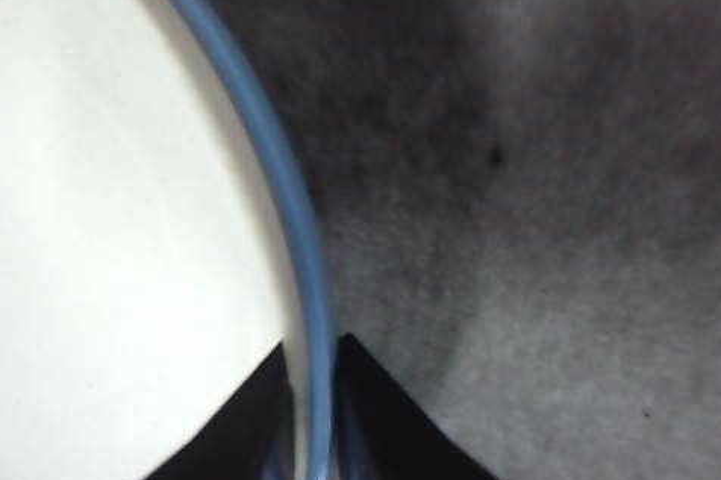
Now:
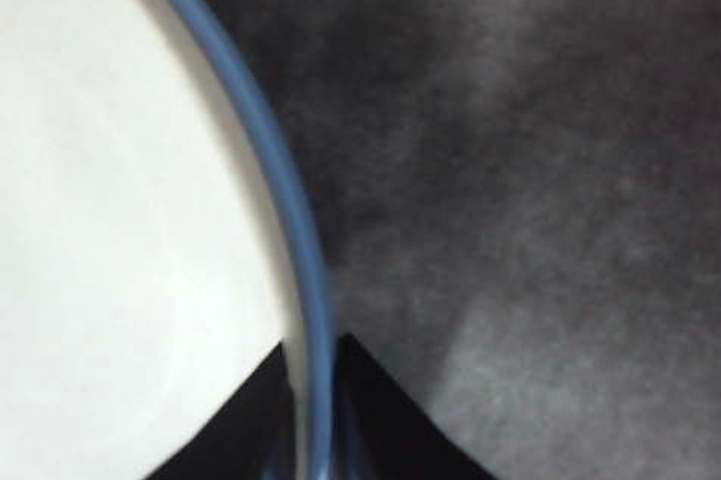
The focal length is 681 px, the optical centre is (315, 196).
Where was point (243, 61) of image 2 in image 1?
moved
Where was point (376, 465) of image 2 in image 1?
on the gripper
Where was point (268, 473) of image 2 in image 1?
on the gripper
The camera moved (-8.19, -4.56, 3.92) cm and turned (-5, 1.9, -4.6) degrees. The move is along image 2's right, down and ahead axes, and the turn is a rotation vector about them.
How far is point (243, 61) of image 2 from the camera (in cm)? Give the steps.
In image 1: it moved, so can't triangulate
Estimated depth ~ 13.1 cm
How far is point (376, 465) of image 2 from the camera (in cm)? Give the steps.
In image 1: it moves with the camera, so can't triangulate
Estimated depth ~ 8.2 cm
